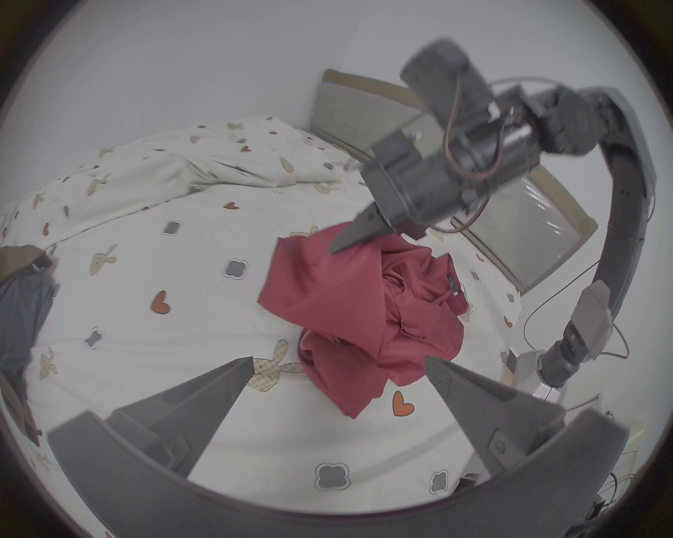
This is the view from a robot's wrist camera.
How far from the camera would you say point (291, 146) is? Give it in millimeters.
approx. 553 millimeters
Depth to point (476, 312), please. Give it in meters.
approx. 0.398 meters
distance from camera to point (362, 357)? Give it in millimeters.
approx. 201 millimeters
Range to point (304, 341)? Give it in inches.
approx. 8.3 inches
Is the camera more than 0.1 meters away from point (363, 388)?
yes
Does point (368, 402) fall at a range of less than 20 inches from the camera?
yes
